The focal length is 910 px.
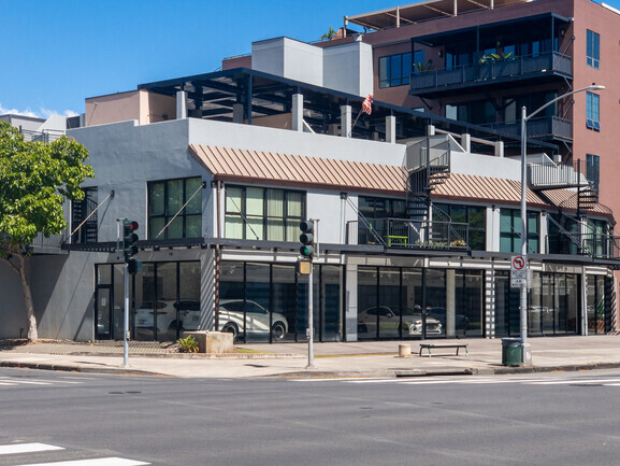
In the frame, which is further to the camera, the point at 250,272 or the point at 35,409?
the point at 250,272

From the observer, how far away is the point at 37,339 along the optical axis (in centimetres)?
3596

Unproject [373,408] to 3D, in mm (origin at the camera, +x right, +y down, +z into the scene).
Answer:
(1106, 3054, 15846)

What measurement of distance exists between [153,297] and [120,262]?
87.8 inches

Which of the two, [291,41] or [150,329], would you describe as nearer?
[150,329]

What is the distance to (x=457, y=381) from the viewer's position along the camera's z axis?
75.5ft

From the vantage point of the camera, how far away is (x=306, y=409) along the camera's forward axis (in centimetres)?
1564

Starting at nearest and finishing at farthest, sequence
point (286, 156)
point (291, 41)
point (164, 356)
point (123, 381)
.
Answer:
point (123, 381) → point (164, 356) → point (286, 156) → point (291, 41)

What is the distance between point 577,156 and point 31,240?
108 feet

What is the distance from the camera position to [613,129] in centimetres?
5677

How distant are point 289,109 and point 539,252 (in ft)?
46.3

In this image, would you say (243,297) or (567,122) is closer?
(243,297)

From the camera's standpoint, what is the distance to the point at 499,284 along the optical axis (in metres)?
42.5

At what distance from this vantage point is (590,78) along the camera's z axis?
55.0 meters

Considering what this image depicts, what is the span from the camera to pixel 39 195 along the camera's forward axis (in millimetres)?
32928

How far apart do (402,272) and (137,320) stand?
36.9ft

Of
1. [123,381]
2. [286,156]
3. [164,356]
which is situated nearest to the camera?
[123,381]

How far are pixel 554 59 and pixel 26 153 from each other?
104ft

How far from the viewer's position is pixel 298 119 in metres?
36.9

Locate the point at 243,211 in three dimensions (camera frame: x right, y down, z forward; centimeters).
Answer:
(-247, -80, 3376)

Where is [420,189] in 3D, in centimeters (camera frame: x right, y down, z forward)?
(476, -185, 3907)

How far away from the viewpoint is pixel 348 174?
1456 inches

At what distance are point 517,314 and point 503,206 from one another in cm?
520
